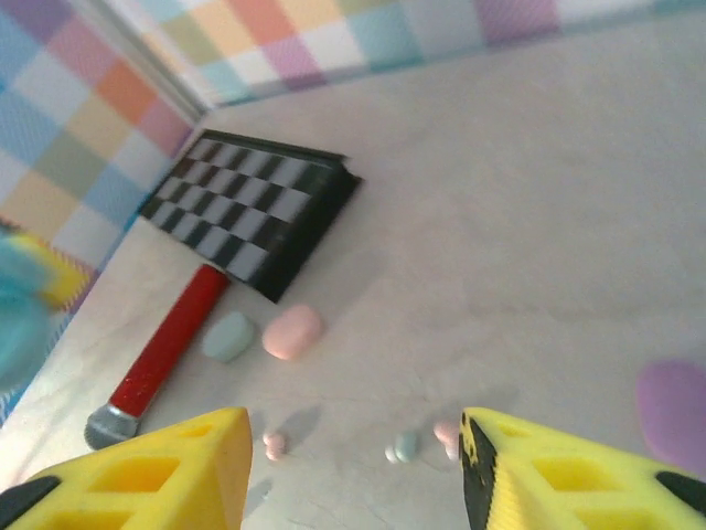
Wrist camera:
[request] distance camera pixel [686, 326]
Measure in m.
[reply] Depth: 0.28 meters.
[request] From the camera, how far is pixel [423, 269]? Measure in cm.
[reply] About 41 centimeters from the camera.
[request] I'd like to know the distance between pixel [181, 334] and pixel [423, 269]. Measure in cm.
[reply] I get 29 centimeters.
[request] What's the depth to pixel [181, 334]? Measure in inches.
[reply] Maybe 20 inches.
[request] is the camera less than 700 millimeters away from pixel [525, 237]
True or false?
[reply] True.
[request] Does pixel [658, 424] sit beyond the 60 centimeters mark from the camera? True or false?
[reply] False.
